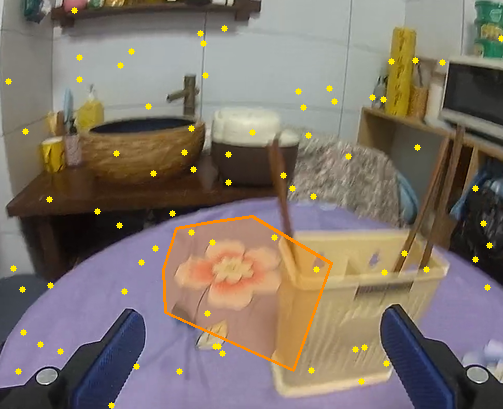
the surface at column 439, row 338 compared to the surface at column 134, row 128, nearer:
the surface at column 439, row 338
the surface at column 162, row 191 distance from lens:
0.789 meters
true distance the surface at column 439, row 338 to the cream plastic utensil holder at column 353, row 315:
0.218 meters
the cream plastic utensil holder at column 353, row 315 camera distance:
0.237 meters
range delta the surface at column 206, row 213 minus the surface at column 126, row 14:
-0.348 meters
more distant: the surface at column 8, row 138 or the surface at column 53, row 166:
the surface at column 53, row 166
